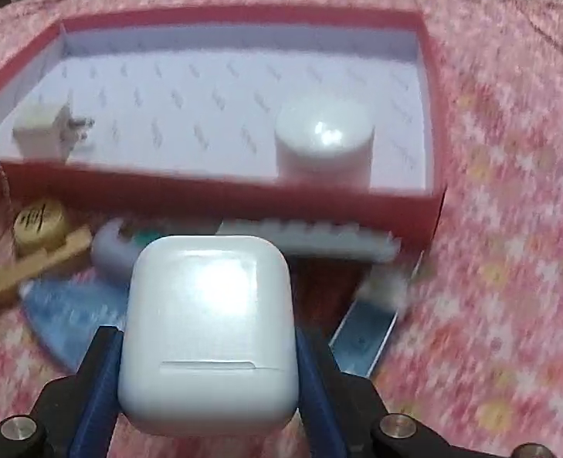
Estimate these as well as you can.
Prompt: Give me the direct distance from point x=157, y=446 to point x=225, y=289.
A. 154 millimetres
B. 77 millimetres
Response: B

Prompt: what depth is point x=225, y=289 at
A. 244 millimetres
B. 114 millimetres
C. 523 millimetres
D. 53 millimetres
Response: B

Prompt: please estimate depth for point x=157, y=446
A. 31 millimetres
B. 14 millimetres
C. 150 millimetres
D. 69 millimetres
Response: C

